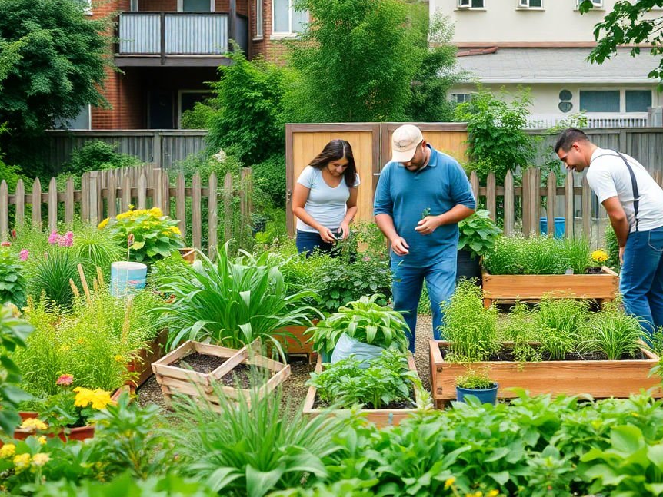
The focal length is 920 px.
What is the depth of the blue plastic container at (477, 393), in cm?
543.8
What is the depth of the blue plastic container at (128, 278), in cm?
763.7
